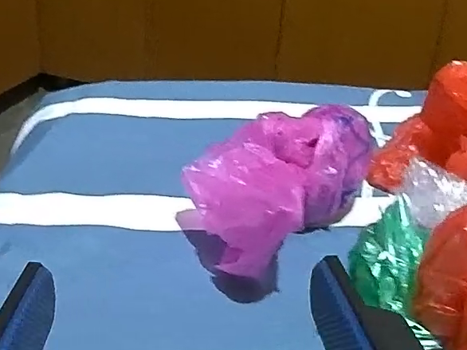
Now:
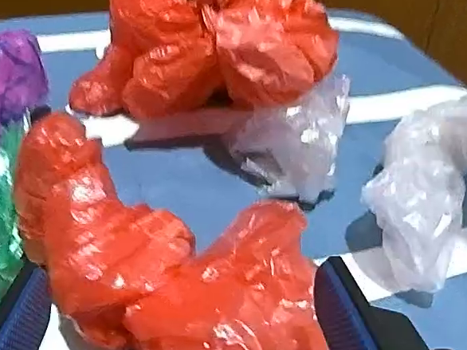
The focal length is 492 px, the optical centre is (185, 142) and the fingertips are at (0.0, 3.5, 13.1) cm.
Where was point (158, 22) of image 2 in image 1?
out of view
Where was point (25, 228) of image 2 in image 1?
[436, 304]
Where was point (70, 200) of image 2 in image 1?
out of view
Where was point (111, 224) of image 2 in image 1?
out of view
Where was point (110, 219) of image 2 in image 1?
out of view
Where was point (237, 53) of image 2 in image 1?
out of view
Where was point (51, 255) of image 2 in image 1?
out of view
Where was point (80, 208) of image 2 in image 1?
out of view
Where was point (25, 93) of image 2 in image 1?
[359, 169]
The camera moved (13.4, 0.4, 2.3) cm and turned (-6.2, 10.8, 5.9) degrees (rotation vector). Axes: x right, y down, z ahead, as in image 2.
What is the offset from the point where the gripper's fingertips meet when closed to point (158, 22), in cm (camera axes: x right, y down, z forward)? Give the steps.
In image 1: out of view, so can't triangulate
Depth ~ 24.6 cm
Right of the camera = (x - centre x) * depth / focal length = (158 - 185) * 24.6 / 492 = -1.4 cm
Down from the camera = (y - centre y) * depth / focal length = (22 - 142) * 24.6 / 492 = -6.0 cm
Offset = (right, down, depth) - fingertips = (-1.4, -6.0, 24.6) - (0.0, 3.5, 13.1) = (-1.4, -9.5, 11.5) cm
Between the fingers? no
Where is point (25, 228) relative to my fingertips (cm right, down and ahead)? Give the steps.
In image 1: (436, 304)
Lens distortion: too large to triangulate
Depth ~ 17.0 cm
Right of the camera ~ -5.8 cm
Down from the camera ~ 3.1 cm
Offset = (right, down, depth) - fingertips = (-5.8, 3.1, 17.0) - (0.0, 3.5, 13.1) = (-5.8, -0.4, 3.9) cm
Between the fingers? no
